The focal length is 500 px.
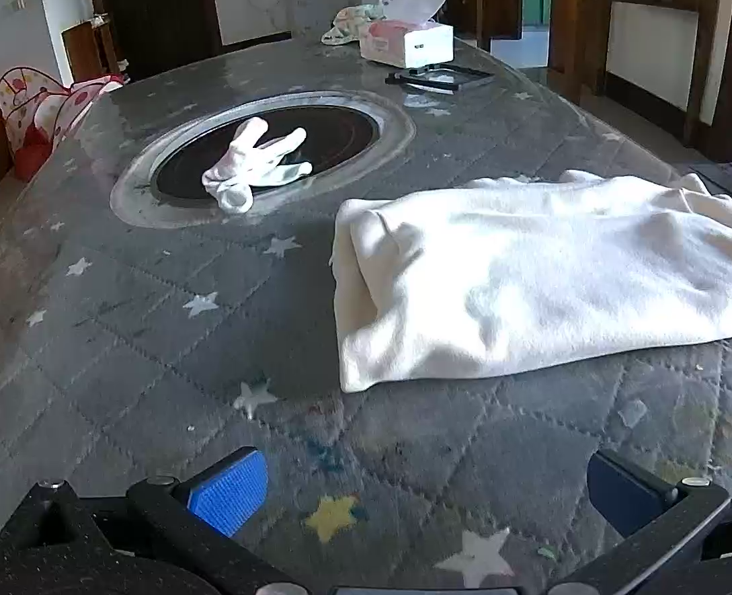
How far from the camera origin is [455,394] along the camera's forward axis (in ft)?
0.713

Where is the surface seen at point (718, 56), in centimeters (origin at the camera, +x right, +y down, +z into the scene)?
(139.1, -103.1, 149.2)

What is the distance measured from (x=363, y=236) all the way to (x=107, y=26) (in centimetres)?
405.0

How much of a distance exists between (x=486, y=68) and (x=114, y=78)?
272.5cm

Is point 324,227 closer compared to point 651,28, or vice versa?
point 324,227

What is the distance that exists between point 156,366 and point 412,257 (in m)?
0.150

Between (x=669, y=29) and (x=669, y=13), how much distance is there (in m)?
0.082

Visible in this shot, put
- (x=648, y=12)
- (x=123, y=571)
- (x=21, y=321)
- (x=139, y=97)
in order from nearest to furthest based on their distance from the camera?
(x=123, y=571), (x=21, y=321), (x=139, y=97), (x=648, y=12)

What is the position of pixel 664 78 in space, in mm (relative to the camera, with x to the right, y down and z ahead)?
(1330, -1040, 1842)

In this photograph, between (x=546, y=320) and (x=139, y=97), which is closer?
(x=546, y=320)

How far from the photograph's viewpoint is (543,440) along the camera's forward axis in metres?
0.192

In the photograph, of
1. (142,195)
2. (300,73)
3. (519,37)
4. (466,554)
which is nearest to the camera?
(466,554)

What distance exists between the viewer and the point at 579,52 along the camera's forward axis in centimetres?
148.6

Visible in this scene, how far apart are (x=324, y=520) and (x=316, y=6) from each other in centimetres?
418.6

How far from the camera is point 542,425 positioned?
0.198 m

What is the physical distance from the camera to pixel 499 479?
0.599 feet

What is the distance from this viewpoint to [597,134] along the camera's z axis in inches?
16.56

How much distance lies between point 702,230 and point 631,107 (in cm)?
237.2

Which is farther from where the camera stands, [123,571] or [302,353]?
[302,353]

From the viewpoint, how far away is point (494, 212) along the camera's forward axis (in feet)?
0.951

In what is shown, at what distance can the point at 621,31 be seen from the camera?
1984mm

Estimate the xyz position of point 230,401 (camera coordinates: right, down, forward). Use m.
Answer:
(-0.066, 0.049, 0.231)

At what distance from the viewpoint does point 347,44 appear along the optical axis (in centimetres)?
79.9
